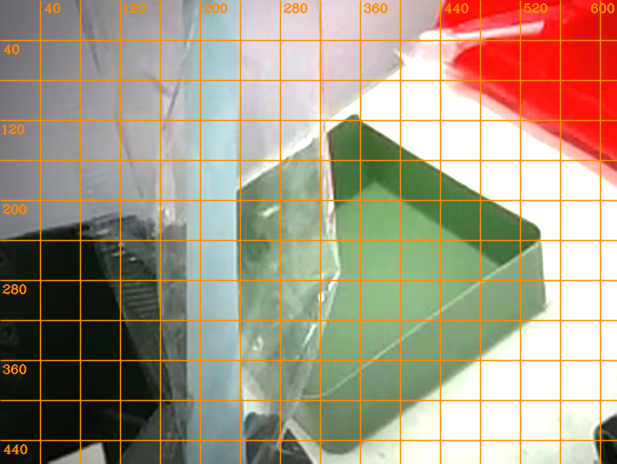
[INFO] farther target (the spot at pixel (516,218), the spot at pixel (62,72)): spot at pixel (62,72)
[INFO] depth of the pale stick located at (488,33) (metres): 0.770
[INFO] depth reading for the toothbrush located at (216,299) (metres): 0.104
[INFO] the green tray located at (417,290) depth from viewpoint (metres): 0.644
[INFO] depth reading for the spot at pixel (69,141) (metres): 0.744
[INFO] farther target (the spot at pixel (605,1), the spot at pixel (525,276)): spot at pixel (605,1)
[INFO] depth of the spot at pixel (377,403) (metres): 0.550
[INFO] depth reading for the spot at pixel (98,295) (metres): 0.193
